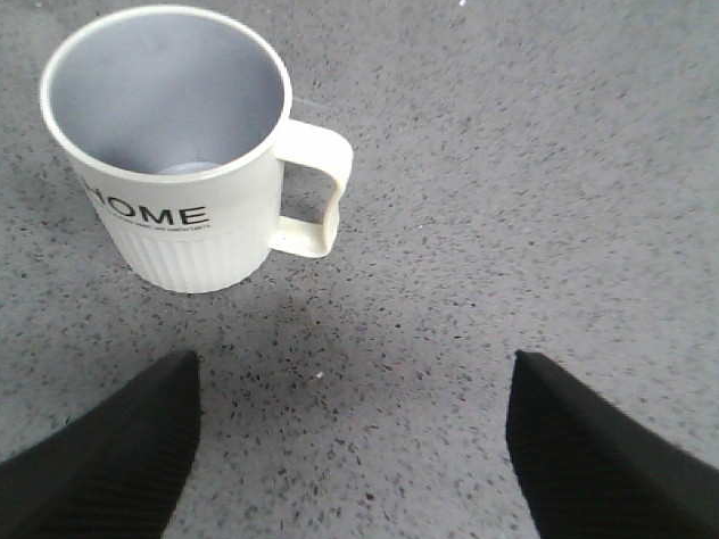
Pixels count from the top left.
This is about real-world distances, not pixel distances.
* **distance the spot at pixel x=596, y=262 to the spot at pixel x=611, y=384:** 3 inches
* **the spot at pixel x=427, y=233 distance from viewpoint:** 12 inches
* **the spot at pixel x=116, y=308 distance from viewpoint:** 10 inches
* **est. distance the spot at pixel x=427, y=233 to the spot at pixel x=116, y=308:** 6 inches
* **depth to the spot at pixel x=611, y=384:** 11 inches
